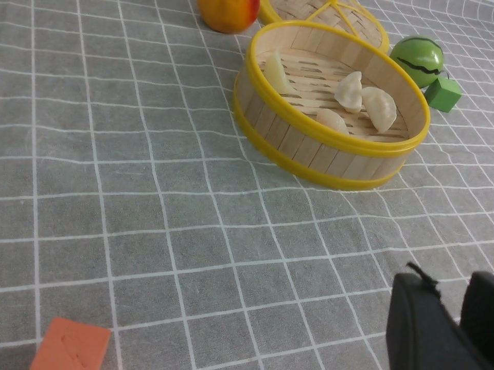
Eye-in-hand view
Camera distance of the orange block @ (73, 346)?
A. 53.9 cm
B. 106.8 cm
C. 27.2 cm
C
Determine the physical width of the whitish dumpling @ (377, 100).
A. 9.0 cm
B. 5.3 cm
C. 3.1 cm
C
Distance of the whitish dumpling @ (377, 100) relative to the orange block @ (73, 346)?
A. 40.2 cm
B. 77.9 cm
A
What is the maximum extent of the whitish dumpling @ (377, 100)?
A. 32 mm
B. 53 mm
B
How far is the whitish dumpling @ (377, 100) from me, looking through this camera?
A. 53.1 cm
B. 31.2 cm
A
